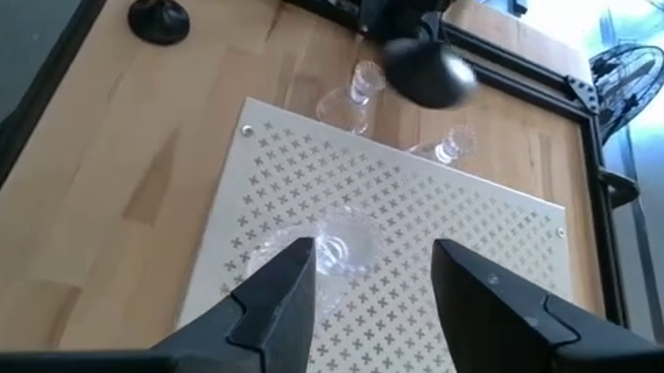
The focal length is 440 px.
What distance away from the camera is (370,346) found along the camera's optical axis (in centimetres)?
30.8

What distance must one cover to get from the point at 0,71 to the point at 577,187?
147.8cm

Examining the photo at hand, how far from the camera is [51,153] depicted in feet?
1.40

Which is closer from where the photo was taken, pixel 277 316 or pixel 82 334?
pixel 277 316

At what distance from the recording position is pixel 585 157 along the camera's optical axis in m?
0.71

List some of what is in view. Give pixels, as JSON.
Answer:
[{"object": "clear glass holder", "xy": [341, 245]}]

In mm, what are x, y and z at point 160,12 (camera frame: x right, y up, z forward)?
(-199, 202, 510)

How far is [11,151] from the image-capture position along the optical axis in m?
0.41

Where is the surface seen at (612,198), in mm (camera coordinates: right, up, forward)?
(451, -18, 698)

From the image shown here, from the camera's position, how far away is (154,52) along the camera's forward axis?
507 mm

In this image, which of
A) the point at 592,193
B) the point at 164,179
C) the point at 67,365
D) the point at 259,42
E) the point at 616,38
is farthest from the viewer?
the point at 616,38

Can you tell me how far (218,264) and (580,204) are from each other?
0.59 m

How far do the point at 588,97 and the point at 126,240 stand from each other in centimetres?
74.8

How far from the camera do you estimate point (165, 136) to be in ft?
1.56

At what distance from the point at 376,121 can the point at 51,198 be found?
37.7 centimetres

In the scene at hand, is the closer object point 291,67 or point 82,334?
point 82,334

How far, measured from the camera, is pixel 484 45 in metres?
0.71

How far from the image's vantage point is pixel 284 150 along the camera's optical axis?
341 millimetres
